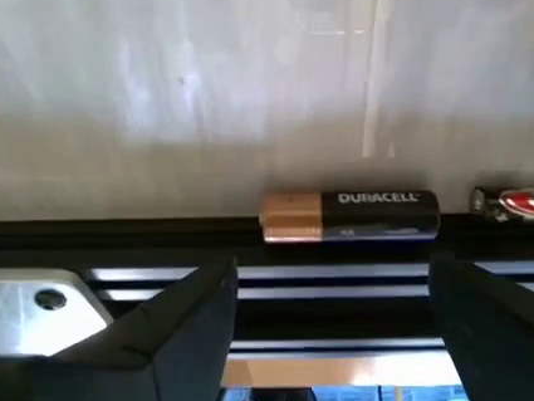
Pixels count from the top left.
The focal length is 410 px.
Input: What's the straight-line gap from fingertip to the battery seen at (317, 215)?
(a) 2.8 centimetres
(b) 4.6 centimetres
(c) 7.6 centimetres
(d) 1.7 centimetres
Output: (d)
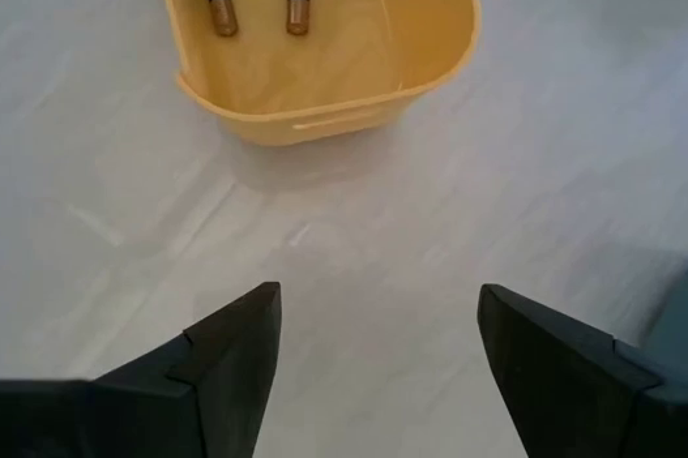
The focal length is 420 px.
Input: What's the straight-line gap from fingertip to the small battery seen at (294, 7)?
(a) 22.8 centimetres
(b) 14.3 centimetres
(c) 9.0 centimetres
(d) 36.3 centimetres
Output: (b)
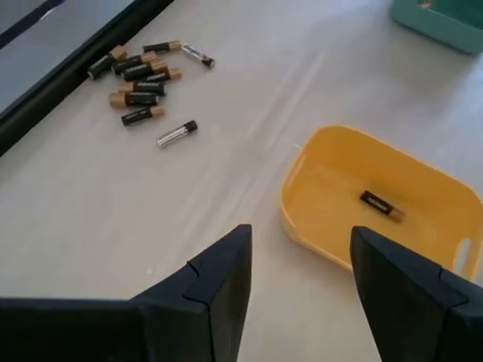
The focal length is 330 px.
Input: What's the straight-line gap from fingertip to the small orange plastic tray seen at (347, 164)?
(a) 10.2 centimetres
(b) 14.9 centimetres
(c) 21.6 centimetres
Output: (c)
